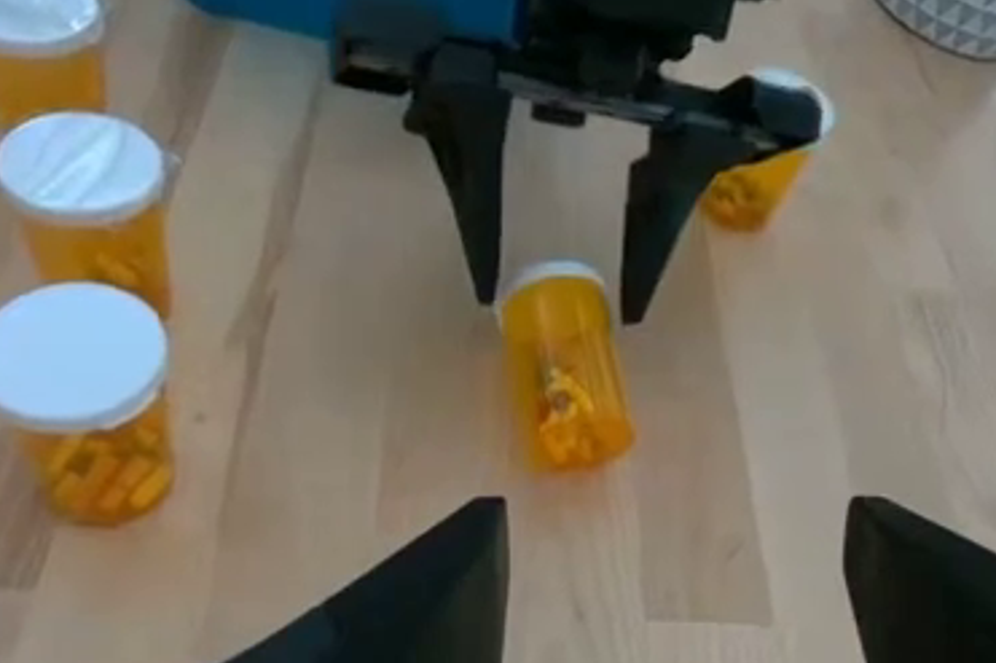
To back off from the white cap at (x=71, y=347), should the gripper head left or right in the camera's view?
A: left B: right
B: right
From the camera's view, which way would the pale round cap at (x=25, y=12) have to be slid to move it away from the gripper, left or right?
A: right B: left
B: left
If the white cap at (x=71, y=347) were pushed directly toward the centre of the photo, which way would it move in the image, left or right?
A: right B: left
A: right
